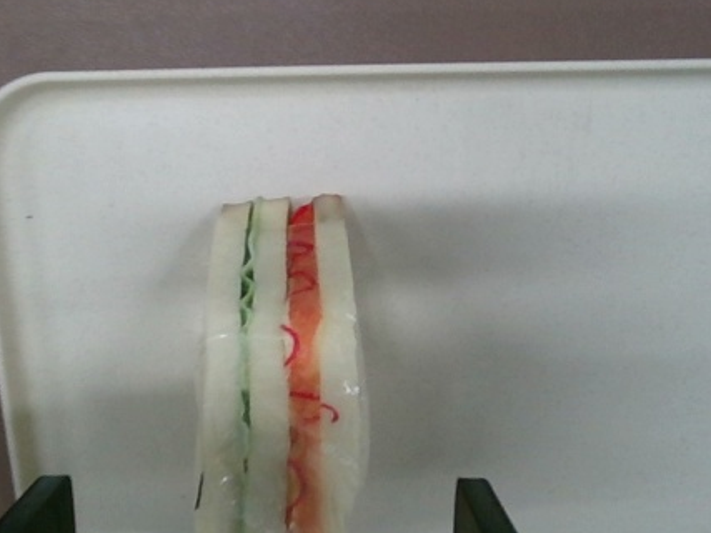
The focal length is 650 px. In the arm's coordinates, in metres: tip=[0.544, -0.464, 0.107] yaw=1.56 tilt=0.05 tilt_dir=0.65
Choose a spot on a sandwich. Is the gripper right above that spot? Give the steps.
Sandwich: pixel (278, 440)
Going straight down, the gripper lands at: (272, 440)
Error right in the image: about 0.002 m
Error up in the image: about -0.001 m
Image right, in the arm's axes = (cos(yaw), sin(yaw)) = (cos(1.56), sin(1.56)) = (0.011, 1.000)
Image up, in the arm's axes = (-sin(yaw), cos(yaw)) = (-1.000, 0.011)
Move = error right * image right + error up * image up = 0.002 * (0.011, 1.000) + (-0.001) * (-1.000, 0.011) = (0.001, 0.002) m
Goal = tip + move = (0.544, -0.464) + (0.001, 0.002) = (0.545, -0.462) m
Length of the move = sqrt(0.001^2 + 0.002^2) = 0.002 m
Lined up (within 0.02 m)? 0.002 < 0.02, so yes
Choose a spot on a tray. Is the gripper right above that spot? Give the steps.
Tray: pixel (578, 288)
Going straight down, the gripper lands at: (272, 440)
Error right in the image: about 0.124 m
Error up in the image: about 0.025 m
Image right, in the arm's axes = (cos(yaw), sin(yaw)) = (cos(1.56), sin(1.56)) = (0.011, 1.000)
Image up, in the arm's axes = (-sin(yaw), cos(yaw)) = (-1.000, 0.011)
Move = error right * image right + error up * image up = 0.124 * (0.011, 1.000) + 0.025 * (-1.000, 0.011) = (-0.024, 0.124) m
Goal = tip + move = (0.544, -0.464) + (-0.024, 0.124) = (0.520, -0.340) m
Length of the move = sqrt((-0.024)^2 + 0.124^2) = 0.126 m
Lined up (within 0.02 m)? 0.126 >= 0.02, so no
